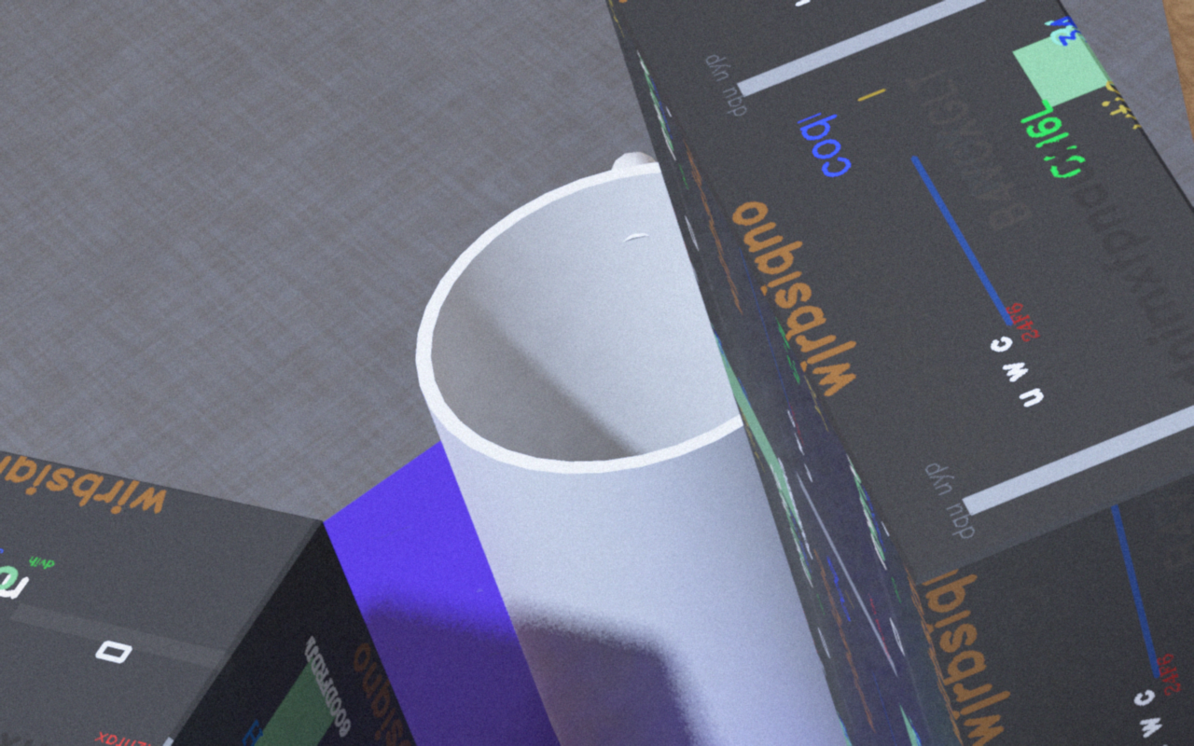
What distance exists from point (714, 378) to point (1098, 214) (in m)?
0.261

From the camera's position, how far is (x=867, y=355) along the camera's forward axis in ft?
2.400

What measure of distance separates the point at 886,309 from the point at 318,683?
0.145 metres

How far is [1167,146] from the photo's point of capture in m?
2.049

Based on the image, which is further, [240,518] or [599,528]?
[599,528]

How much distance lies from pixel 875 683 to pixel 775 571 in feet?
0.310

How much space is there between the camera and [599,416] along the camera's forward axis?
3.264ft

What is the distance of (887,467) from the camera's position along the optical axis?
2.340 feet

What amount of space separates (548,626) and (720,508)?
0.055m

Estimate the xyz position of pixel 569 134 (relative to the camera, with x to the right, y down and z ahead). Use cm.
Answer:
(-1.2, -10.8, 215.5)

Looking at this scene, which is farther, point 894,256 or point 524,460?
point 524,460

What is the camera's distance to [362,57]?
2232 millimetres

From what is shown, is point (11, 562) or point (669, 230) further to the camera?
point (669, 230)

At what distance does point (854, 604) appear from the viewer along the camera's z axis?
31.84 inches

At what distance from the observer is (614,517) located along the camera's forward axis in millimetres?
906

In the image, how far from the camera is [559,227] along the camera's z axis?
961 mm

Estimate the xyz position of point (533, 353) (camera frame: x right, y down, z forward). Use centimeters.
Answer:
(-1.3, -0.4, 97.4)

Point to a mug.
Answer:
(630, 545)
